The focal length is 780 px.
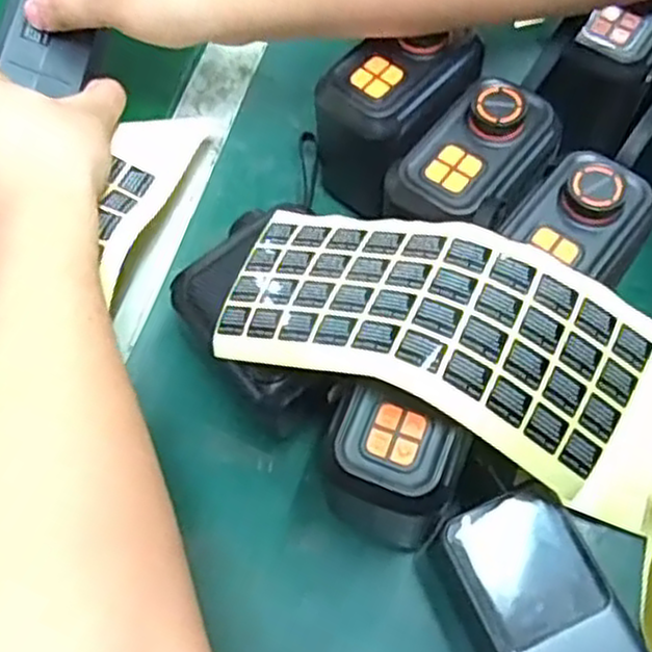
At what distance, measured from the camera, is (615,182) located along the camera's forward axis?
34.2cm

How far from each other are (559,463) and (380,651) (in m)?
0.125

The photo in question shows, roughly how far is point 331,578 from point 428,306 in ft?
0.476

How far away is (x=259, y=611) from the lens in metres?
0.364

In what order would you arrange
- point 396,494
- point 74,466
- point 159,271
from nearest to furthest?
point 74,466 → point 396,494 → point 159,271

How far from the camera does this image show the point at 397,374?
30.3cm

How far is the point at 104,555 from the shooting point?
0.225 meters

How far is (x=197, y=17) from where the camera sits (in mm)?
370

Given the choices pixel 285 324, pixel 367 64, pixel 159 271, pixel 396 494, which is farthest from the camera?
pixel 159 271

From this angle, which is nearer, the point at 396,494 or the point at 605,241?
the point at 396,494

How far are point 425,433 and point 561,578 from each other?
0.270 feet

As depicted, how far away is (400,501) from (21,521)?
14.1 centimetres

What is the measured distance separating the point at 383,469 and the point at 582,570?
0.312 ft

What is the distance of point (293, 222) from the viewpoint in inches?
15.24

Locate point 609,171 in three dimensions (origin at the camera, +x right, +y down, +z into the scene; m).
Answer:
(0.125, -0.069, 0.347)

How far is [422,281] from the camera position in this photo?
1.076 feet

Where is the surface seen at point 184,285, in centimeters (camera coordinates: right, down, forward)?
(-7.0, -2.0, 38.7)

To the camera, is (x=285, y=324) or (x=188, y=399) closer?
(x=285, y=324)

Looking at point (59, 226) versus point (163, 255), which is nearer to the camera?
point (59, 226)

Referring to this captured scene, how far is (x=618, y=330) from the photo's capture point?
33.2 cm

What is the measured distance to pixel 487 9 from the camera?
342 millimetres

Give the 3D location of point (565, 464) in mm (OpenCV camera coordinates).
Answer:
(96, 55, 320)

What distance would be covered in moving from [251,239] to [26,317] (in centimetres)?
13.9
